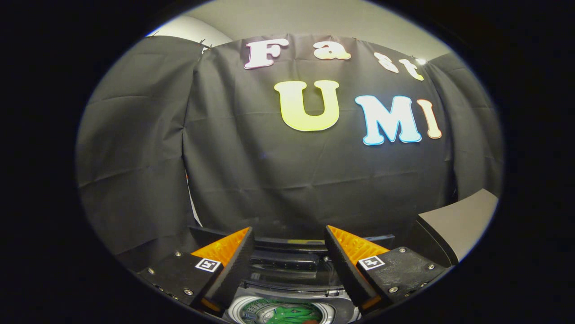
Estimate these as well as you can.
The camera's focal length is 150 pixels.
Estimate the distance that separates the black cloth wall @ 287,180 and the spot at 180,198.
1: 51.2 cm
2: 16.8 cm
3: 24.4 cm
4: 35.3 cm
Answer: 1
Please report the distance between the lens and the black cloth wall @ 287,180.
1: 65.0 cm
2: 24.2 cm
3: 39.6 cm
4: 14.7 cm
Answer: 1
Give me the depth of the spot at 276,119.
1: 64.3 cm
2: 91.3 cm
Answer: 1
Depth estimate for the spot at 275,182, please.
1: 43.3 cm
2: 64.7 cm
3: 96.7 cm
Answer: 2
